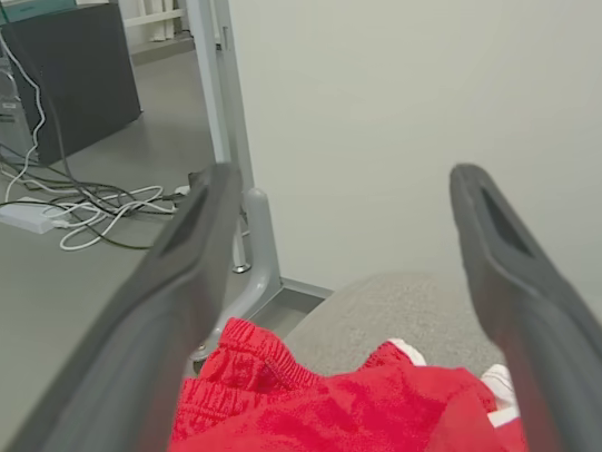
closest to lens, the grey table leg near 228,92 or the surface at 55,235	the grey table leg near 228,92
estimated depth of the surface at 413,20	63.3 cm
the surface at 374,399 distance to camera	29.9 cm
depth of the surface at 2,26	158.0 cm
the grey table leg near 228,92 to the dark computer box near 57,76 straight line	113.8 cm
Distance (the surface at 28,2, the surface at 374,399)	180.2 cm
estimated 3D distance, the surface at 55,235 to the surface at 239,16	87.8 cm
